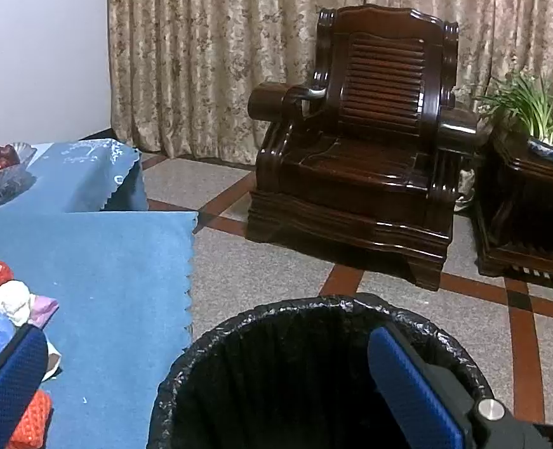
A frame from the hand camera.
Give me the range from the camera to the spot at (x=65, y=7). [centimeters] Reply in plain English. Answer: From where the picture was taken, the spot at (x=65, y=7) is about 191.8 centimeters away.
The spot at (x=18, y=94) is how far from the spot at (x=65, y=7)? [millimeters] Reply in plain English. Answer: A straight line from the spot at (x=65, y=7) to the spot at (x=18, y=94) would be 670 millimeters long.
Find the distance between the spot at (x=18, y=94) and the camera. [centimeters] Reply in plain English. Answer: The depth of the spot at (x=18, y=94) is 179.7 centimeters.
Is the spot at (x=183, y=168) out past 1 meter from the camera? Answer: Yes.
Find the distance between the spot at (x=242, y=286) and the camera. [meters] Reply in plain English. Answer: Seen from the camera, the spot at (x=242, y=286) lies at a depth of 1.327 meters.
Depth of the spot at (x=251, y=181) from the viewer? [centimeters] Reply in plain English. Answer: The spot at (x=251, y=181) sits 218.7 centimeters from the camera.
